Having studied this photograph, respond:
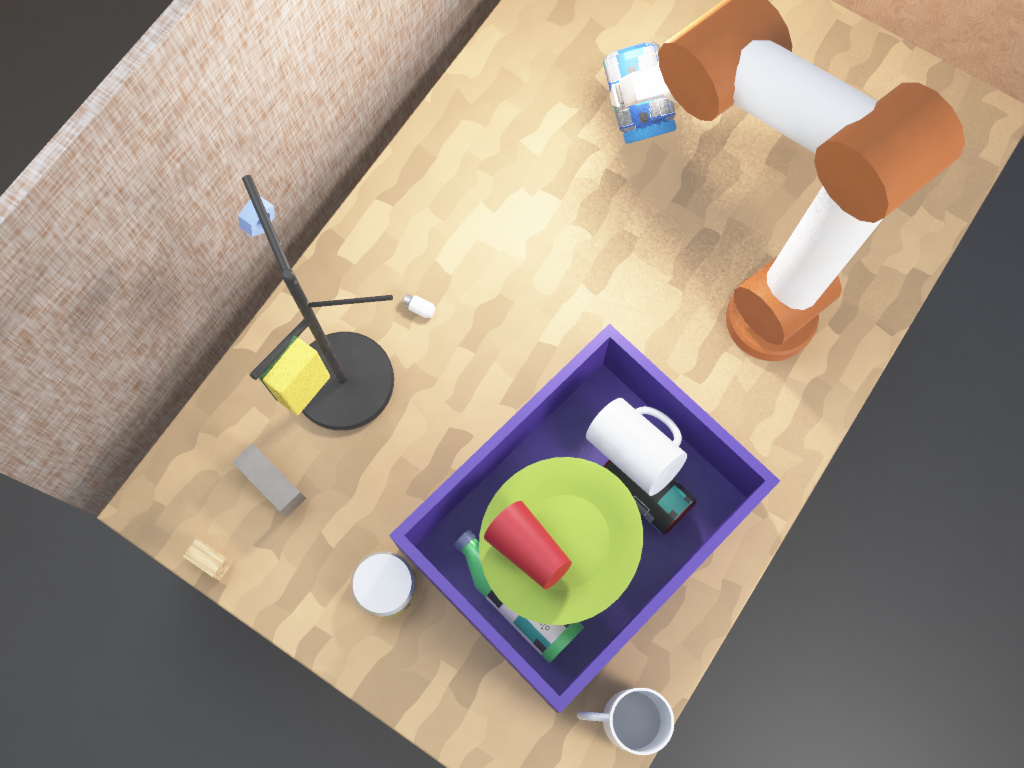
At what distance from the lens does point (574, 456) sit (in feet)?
4.895

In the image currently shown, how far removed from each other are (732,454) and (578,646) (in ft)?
1.064

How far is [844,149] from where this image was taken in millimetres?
1036

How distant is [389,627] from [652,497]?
0.390 metres

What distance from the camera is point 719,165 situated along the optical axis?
1625mm

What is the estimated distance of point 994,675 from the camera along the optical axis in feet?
6.580

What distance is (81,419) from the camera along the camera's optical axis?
142.6cm

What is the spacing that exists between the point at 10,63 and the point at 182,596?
1266 millimetres

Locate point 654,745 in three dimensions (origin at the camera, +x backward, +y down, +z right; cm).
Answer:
(-132.9, 44.8, 17.6)

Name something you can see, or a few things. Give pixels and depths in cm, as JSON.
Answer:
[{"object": "sponge", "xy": [295, 376], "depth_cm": 124.5}, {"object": "block", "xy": [207, 559], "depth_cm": 141.4}]

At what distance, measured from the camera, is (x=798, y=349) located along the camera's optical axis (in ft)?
4.943

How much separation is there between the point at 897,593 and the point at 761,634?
275 millimetres

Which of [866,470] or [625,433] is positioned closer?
[625,433]

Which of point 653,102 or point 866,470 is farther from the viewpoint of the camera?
point 866,470

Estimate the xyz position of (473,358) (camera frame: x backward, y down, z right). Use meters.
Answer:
(-1.537, -0.036, -0.055)

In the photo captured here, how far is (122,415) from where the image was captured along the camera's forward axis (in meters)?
1.521

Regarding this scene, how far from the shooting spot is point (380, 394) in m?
1.507

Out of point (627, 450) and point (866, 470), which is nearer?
point (627, 450)
